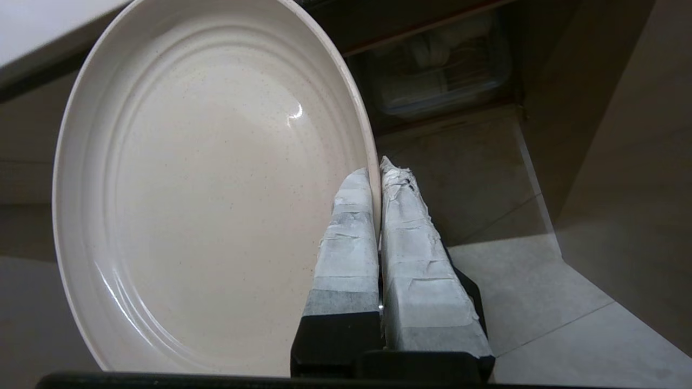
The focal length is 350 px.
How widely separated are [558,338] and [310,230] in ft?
3.36

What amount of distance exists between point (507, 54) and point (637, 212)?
0.43 metres

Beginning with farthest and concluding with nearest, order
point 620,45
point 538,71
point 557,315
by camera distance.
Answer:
1. point 557,315
2. point 538,71
3. point 620,45

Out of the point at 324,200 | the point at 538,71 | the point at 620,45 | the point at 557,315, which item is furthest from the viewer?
the point at 557,315

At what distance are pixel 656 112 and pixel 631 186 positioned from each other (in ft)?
0.39

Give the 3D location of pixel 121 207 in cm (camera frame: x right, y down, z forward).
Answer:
(-13.9, 0.8, 21.3)

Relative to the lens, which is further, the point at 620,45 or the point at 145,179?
the point at 620,45

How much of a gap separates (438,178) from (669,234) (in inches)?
26.23

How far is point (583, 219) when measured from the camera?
61.3 cm

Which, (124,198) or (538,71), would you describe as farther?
(538,71)

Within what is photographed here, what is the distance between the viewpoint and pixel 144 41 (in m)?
0.19

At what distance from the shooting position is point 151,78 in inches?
7.84

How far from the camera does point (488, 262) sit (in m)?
0.98

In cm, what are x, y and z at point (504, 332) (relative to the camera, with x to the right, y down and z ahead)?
(44.0, 38.6, 98.0)

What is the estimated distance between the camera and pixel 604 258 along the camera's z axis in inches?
22.05

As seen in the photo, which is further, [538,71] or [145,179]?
[538,71]

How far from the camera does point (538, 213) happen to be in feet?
3.04

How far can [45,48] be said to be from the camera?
0.28 meters

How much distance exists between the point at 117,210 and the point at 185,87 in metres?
0.09

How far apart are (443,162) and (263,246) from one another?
34.68 inches

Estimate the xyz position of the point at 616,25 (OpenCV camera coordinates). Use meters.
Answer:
(0.256, -0.163, 0.331)

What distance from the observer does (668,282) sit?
382 mm

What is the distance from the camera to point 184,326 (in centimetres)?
19.9
